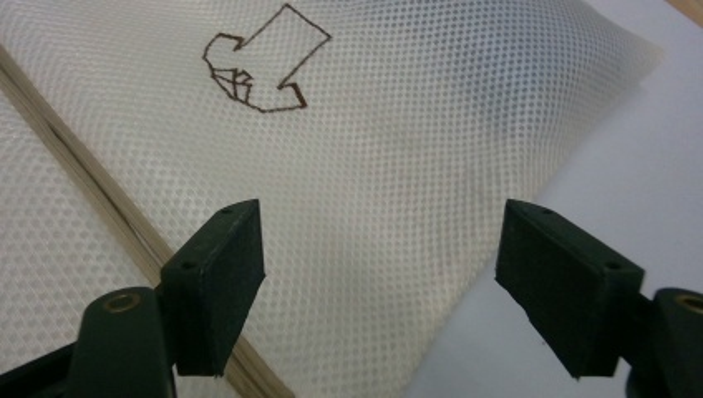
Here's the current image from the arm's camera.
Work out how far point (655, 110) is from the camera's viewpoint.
By my estimate, point (655, 110) is 24.5 centimetres from the camera.
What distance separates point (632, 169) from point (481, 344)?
The straight-line distance between point (632, 169) and point (481, 344) is 15.2 centimetres.
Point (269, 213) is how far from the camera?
From the viewpoint of this photo, point (269, 213) is 17.2 centimetres away.
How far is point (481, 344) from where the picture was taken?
From the viewpoint of this photo, point (481, 344) is 16.8 centimetres away.
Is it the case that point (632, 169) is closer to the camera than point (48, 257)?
no
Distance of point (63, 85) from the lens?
The photo places point (63, 85) at a depth of 17.3 centimetres.
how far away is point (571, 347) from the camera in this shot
By my estimate, point (571, 347) is 7.5 centimetres from the camera.
